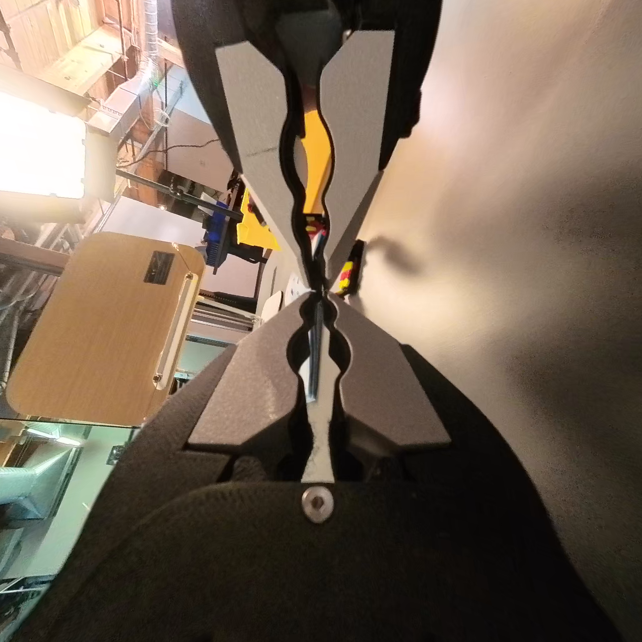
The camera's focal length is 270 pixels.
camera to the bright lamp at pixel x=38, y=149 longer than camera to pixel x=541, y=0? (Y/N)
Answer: Y
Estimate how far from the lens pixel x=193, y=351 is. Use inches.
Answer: roughly 168.6 in
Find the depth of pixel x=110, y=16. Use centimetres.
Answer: roughly 418.8 cm
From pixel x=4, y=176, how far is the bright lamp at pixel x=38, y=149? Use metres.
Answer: roughly 0.099 m
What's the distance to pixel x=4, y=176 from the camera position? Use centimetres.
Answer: roughly 63.7 cm
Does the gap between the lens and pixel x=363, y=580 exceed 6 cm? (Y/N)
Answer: N
